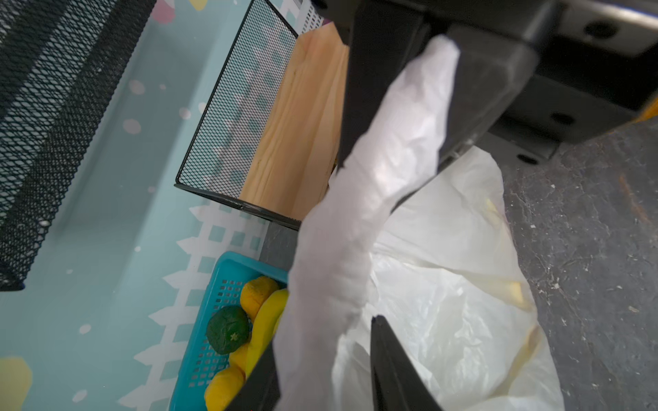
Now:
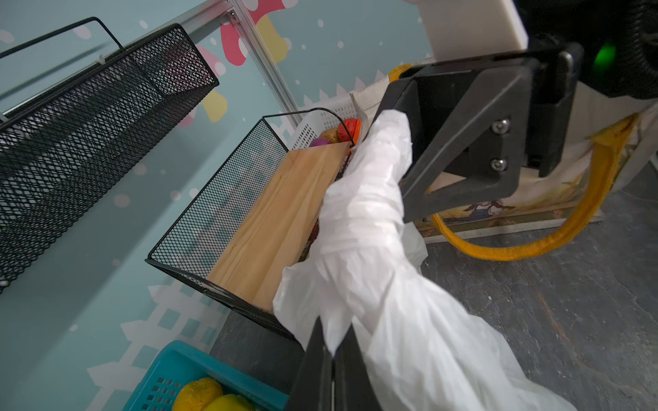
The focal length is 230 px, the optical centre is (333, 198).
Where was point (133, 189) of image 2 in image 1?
[137, 111]
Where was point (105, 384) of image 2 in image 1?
[181, 286]
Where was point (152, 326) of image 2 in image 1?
[204, 241]
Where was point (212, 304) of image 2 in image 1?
[251, 218]
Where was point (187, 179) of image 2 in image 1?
[191, 93]
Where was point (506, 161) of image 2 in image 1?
moved
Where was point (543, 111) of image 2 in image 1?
moved
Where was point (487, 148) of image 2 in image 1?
moved
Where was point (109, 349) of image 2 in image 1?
[174, 261]
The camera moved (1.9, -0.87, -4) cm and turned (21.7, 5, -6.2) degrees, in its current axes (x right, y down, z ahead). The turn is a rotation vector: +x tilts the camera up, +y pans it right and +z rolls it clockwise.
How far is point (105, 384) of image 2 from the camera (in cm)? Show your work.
Same point in image 1: (181, 286)
Lens distortion: small, but non-square pixels can throw off triangulation
Depth ~ 36.4 cm
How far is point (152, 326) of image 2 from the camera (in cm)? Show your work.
Same point in image 1: (204, 241)
Lens distortion: small, but non-square pixels can throw off triangulation
Depth ~ 41.8 cm
